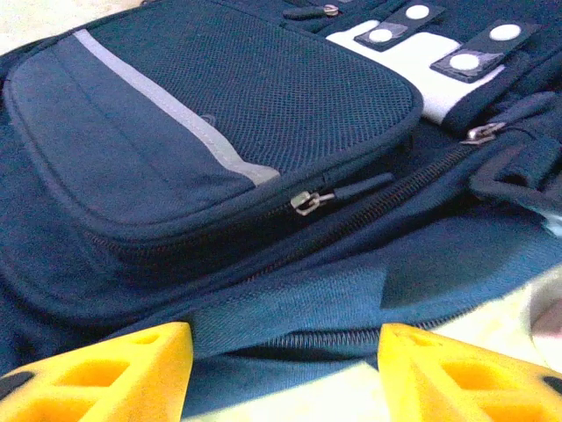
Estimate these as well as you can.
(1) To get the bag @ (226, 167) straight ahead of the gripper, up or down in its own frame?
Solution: To aim directly at the bag @ (226, 167), the end effector must shift, in its own frame, up.
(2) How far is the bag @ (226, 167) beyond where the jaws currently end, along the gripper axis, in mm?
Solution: 51 millimeters forward.
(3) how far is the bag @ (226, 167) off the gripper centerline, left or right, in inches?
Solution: For the bag @ (226, 167): 1 inch to the left.
